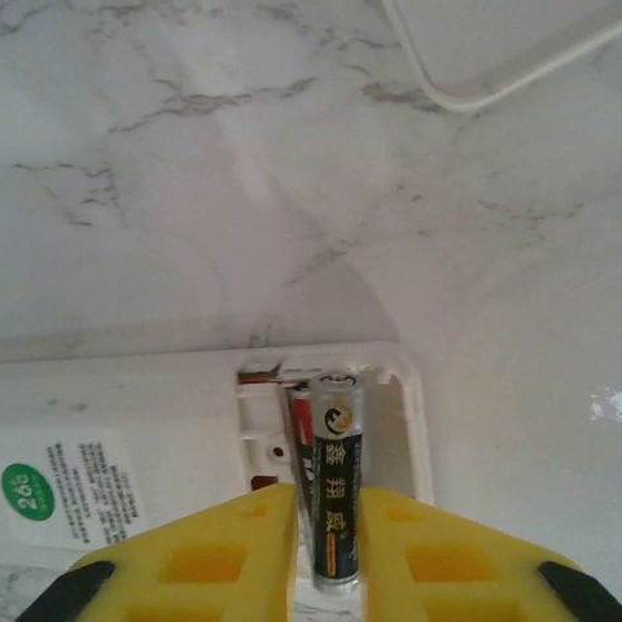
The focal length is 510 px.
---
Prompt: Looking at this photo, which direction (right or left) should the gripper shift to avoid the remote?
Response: Right.

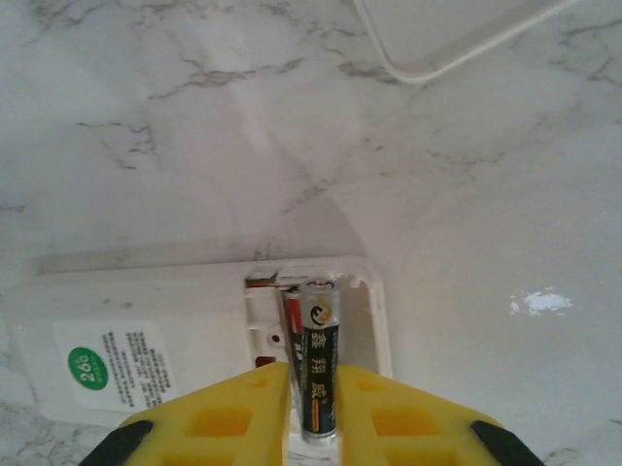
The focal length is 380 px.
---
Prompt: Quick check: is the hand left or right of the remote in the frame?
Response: Right.

